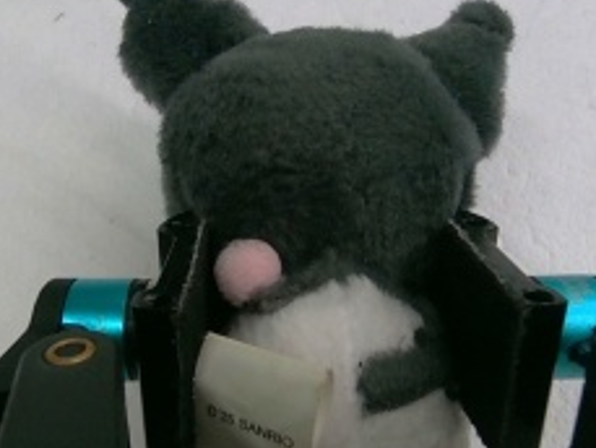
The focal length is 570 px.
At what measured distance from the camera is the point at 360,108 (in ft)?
0.269

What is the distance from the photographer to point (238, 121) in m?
0.081

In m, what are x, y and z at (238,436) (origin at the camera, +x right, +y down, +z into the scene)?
(-0.008, 0.028, 0.074)

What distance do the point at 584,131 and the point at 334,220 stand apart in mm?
130

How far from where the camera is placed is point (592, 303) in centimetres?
8.1

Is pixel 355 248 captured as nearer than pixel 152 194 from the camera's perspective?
Yes

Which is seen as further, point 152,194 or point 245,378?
point 152,194

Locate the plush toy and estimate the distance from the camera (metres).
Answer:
[324,181], 0.079 metres

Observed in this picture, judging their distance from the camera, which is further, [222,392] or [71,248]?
[71,248]

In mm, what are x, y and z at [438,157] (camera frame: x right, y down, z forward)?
(21, -10, 87)

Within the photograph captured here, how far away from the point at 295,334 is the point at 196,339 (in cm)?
1.4

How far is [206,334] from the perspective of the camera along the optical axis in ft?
0.258

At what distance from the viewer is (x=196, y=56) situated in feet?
0.314

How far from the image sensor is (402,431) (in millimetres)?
78

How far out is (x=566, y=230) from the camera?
6.39 inches

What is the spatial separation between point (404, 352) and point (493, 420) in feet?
0.048

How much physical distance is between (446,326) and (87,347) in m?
0.053

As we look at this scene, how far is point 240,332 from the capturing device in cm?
8.2

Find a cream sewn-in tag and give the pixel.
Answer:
(264,410)
